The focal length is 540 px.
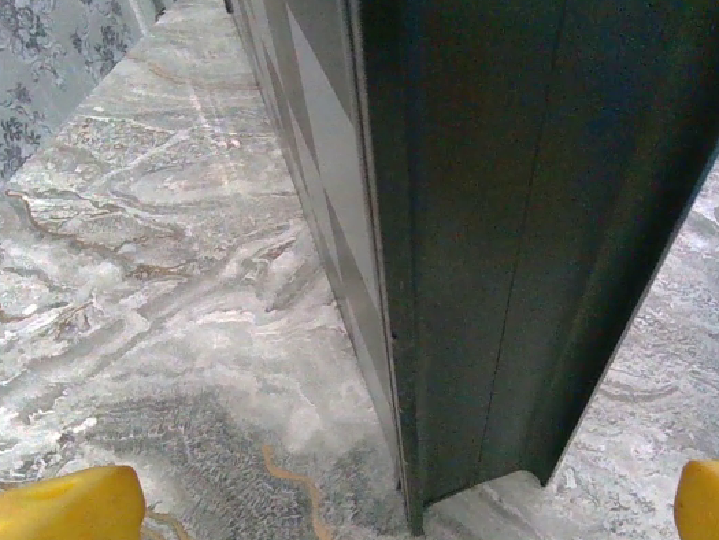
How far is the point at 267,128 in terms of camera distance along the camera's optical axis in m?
0.282

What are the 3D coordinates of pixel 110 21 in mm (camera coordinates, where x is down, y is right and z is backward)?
(-180, -180, -407)

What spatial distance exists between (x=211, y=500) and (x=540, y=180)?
0.141 metres

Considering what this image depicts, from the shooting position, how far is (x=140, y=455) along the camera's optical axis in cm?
17.2

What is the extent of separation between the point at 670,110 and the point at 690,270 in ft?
0.532

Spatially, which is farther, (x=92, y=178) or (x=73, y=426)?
(x=92, y=178)

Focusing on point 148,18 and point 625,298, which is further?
point 148,18

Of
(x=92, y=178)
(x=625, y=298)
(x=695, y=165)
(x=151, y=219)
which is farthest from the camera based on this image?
(x=92, y=178)

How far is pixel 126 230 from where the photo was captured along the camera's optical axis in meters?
0.242

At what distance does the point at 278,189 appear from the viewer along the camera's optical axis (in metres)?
0.249

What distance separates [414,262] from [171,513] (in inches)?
5.22

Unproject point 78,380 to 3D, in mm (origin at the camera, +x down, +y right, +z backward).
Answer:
(39, -99, -194)

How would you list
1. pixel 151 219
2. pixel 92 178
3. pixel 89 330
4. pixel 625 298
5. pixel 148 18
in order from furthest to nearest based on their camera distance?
pixel 148 18 → pixel 92 178 → pixel 151 219 → pixel 89 330 → pixel 625 298

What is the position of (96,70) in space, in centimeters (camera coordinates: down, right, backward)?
(-14.1, -18.5, -39.7)

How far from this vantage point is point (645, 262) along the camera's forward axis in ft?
0.256

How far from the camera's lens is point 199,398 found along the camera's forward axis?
7.22 inches

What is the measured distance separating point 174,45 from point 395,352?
0.335 metres

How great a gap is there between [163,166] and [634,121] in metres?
0.247

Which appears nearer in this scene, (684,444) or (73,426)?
(684,444)

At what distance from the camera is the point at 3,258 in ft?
0.784

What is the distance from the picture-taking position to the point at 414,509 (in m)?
0.131

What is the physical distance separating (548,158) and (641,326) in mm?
146

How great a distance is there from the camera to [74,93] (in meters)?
0.381
